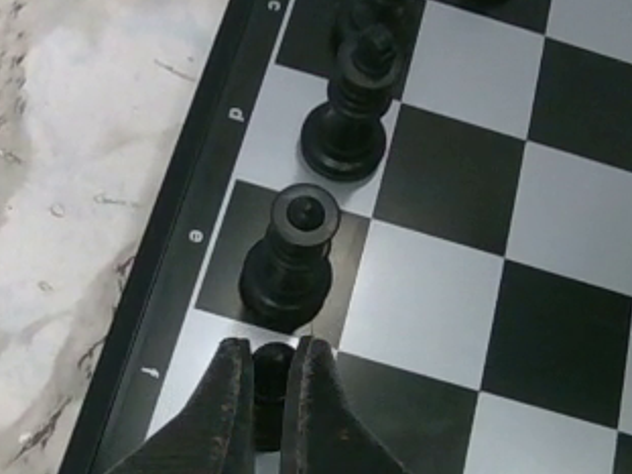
Looking through the camera, the surface at column 305, row 106 is about 207 mm away.
The distance from the surface at column 547, row 57 to the surface at column 332, row 458 is 158 mm.
The depth of the surface at column 547, row 57 is 222 mm.
The surface at column 561, row 344 and the surface at column 346, row 261 are 51 mm apart.
The real-world distance between the surface at column 305, row 106 and the surface at column 55, row 456 is approximately 96 mm.
The z-distance from the camera to the surface at column 332, row 458 is 92 mm.
